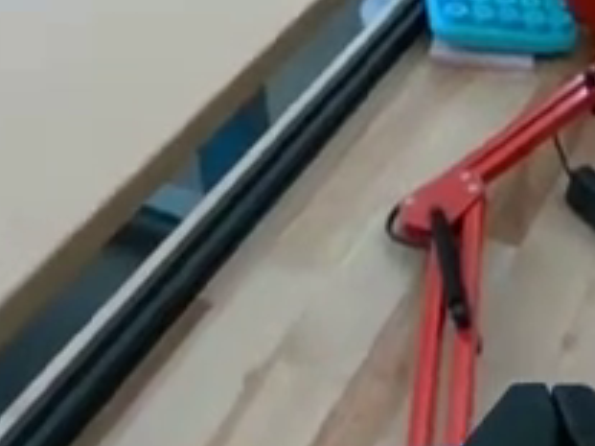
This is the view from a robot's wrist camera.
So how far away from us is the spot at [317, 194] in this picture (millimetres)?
589
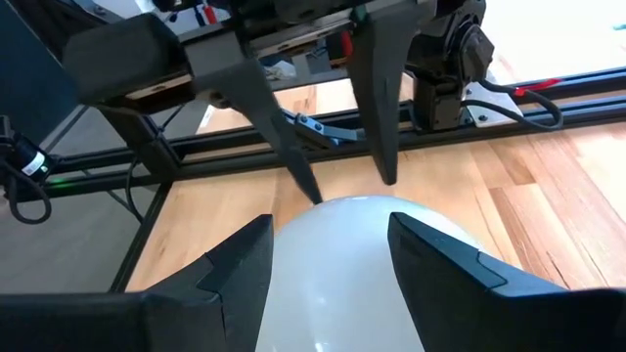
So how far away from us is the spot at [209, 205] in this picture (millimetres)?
397
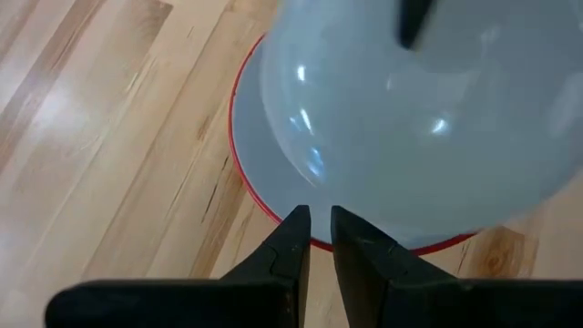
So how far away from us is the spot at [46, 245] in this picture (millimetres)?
235
